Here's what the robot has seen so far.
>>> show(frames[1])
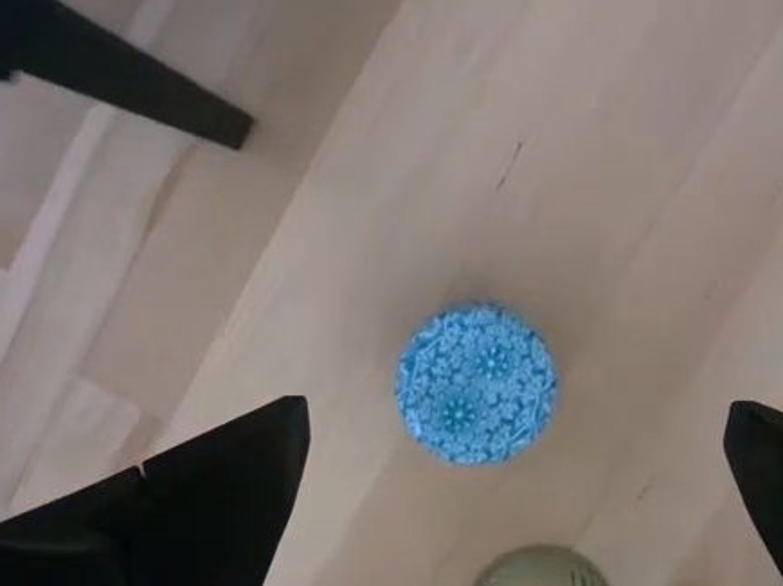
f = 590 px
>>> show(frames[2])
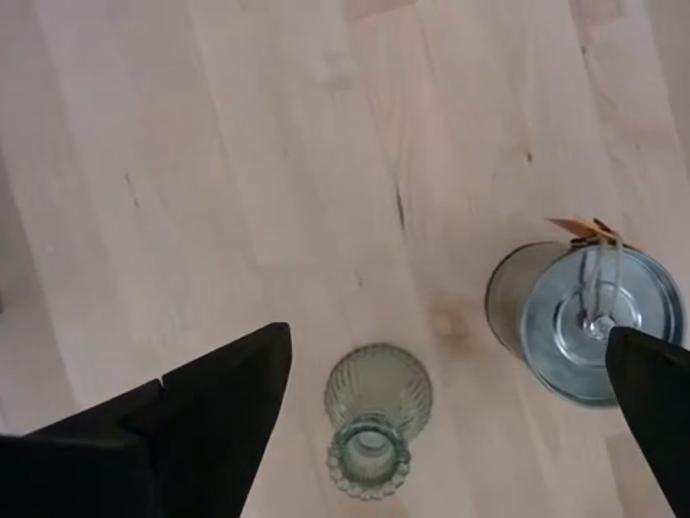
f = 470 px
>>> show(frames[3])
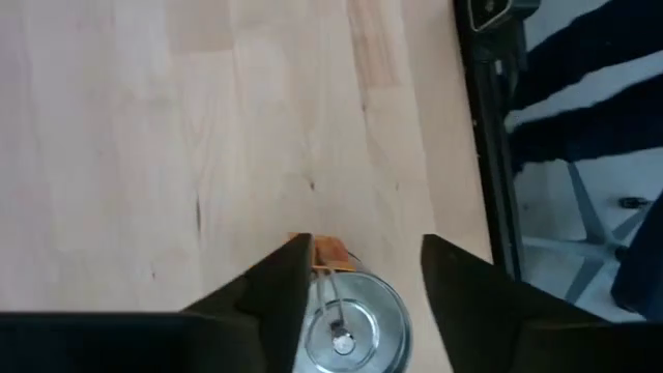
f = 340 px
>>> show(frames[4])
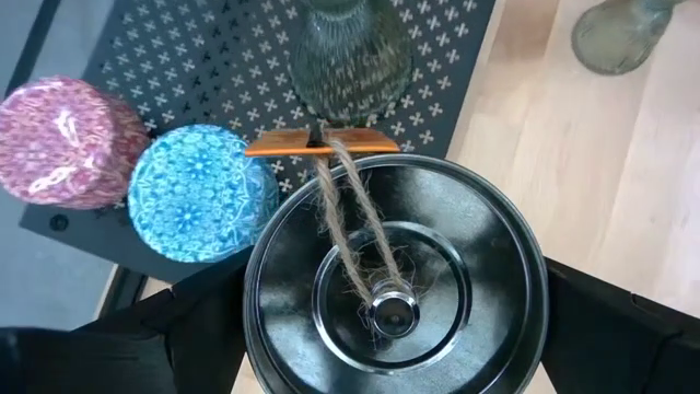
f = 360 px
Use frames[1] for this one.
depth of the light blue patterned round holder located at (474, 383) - 22.0 centimetres
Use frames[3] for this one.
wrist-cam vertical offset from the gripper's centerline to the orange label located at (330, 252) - 5.1 centimetres down
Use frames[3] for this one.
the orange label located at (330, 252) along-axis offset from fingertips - 8.4 centimetres
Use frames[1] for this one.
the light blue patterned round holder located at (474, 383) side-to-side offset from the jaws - 0.5 centimetres left
